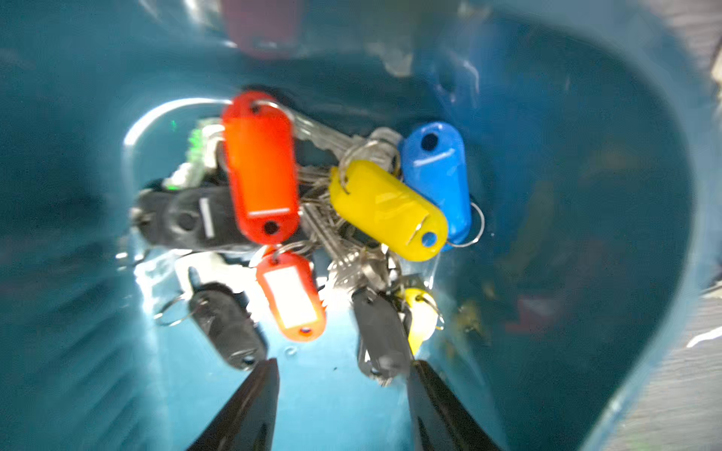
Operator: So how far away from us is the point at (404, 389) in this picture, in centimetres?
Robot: Somewhere near 14.2 centimetres.
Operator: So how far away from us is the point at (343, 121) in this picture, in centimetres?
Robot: Roughly 9.5 centimetres from the viewpoint.
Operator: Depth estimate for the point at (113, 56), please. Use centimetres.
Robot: About 7.3 centimetres from the camera.
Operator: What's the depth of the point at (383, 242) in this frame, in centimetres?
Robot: I'd say 9.7 centimetres.
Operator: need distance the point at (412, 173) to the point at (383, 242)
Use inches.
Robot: It comes to 1.0 inches.
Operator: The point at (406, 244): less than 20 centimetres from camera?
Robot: Yes
